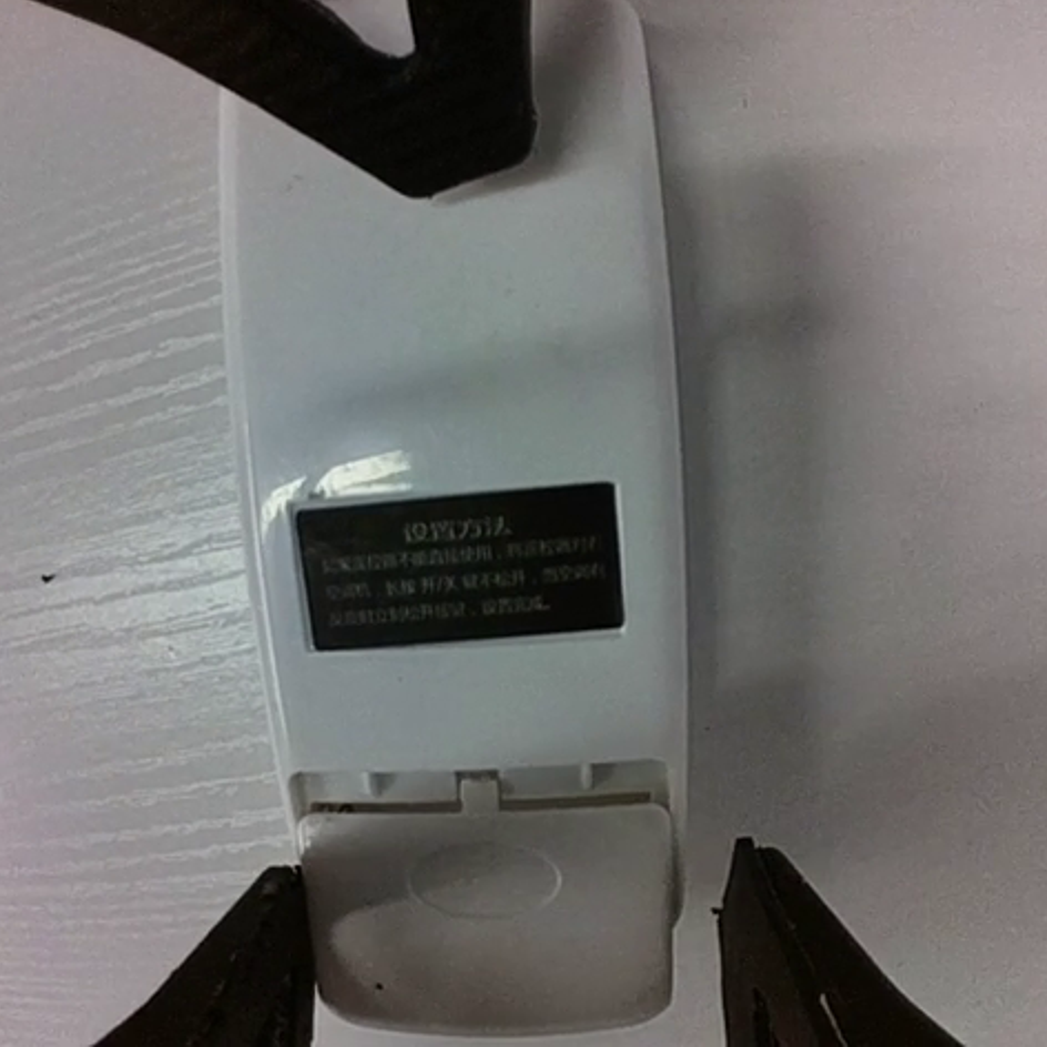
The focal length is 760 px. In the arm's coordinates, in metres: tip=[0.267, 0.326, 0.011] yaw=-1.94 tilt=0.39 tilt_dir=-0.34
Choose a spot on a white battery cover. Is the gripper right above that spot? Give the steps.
White battery cover: at (491, 917)
Where the gripper would land: (511, 904)
Gap right in the picture ≈ -0.002 m
Gap up in the picture ≈ 0.000 m
Picture right, in the arm's axes = (cos(yaw), sin(yaw)) = (cos(-1.94), sin(-1.94)) = (-0.361, -0.933)
Picture up, in the arm's axes = (-sin(yaw), cos(yaw)) = (0.933, -0.361)
Move = gap right × picture right + gap up × picture up = -0.002 × (-0.361, -0.933) + 0.000 × (0.933, -0.361) = (0.001, 0.002) m
Goal = tip + move = (0.267, 0.326) + (0.001, 0.002) = (0.268, 0.328) m
Length of the move = √(0.001² + 0.002²) = 0.002 m
Lined up (within 0.02 m)? 0.002 < 0.02, so yes
